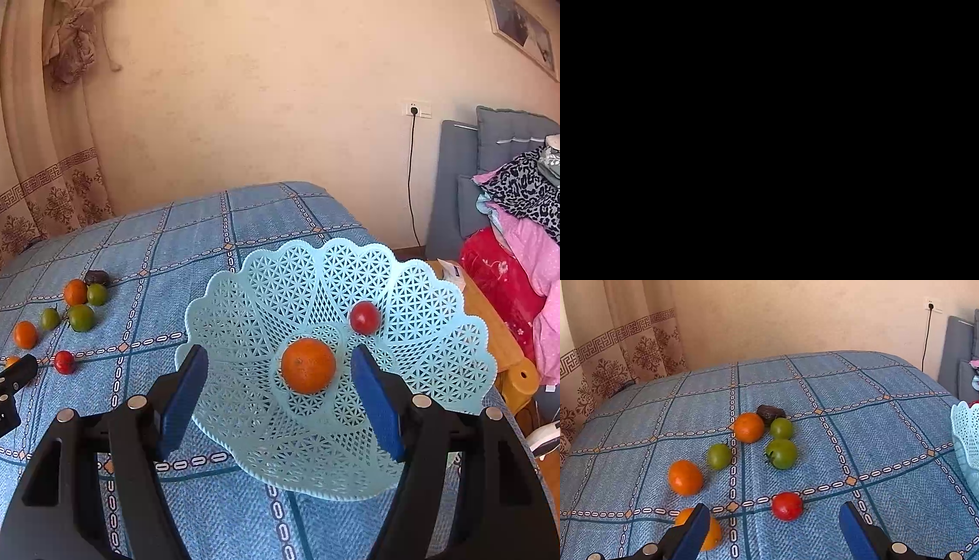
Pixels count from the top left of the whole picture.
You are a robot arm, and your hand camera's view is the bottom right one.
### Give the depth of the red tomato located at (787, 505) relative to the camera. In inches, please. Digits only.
7.1

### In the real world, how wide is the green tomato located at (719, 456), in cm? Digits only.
3.1

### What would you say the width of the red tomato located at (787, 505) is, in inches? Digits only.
1.2

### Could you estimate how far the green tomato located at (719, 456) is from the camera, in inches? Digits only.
9.2

